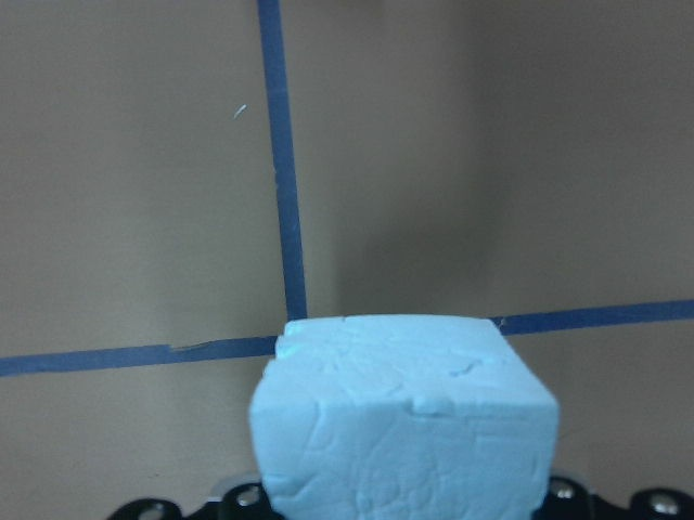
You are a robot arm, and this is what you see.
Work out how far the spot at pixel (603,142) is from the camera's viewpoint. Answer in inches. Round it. 9
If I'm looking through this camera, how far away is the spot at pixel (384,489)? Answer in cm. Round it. 11
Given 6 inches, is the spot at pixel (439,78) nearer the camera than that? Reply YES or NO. NO
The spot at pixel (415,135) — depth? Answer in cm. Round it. 24
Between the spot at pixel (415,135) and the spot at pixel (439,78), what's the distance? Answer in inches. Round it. 1
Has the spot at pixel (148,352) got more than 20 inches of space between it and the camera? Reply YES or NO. NO
